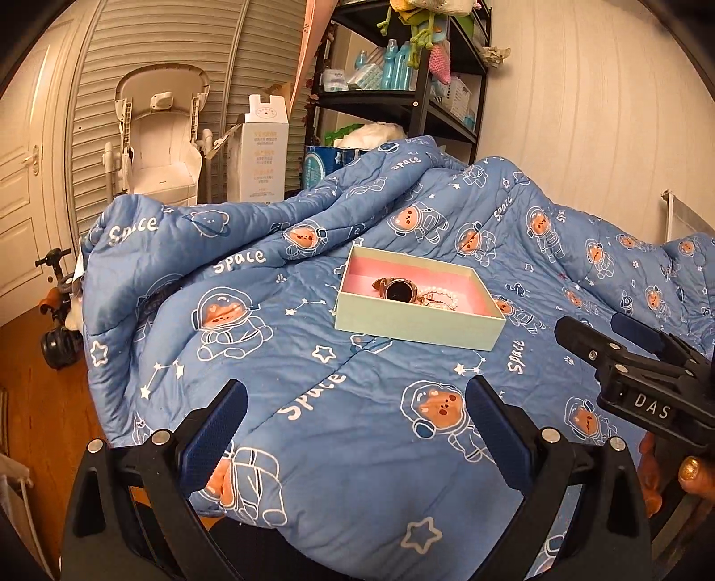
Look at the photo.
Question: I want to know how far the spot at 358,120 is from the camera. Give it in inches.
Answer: 64.6 in

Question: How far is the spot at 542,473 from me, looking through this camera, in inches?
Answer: 1.9 in

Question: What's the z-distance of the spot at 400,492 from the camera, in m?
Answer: 0.149 m

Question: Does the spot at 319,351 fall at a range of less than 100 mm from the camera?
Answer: no

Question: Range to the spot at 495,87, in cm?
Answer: 102.8 cm

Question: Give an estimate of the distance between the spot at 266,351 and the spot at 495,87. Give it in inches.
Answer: 66.9 in

